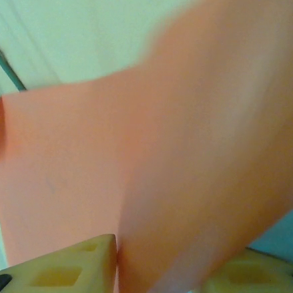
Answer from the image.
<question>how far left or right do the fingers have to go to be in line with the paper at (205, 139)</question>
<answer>Something like 1.4 cm to the right.</answer>
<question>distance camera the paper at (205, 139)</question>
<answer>I'd say 7.4 cm.</answer>
